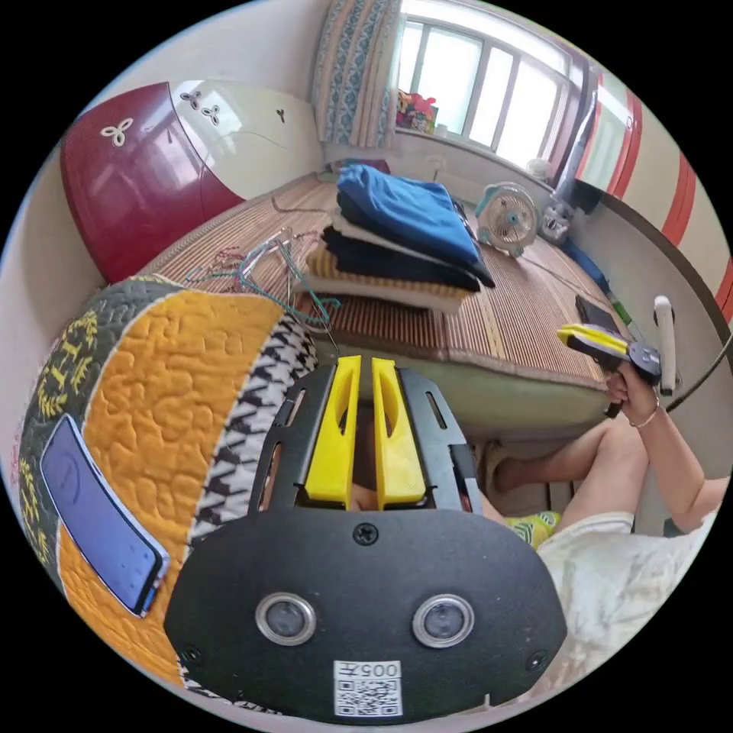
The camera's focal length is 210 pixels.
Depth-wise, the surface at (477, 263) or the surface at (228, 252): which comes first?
the surface at (477, 263)

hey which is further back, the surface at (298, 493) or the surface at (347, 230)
the surface at (347, 230)

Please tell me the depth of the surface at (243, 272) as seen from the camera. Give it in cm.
45.2 centimetres

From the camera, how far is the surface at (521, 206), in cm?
64.4 centimetres

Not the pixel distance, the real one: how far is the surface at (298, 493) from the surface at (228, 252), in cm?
70.7 centimetres

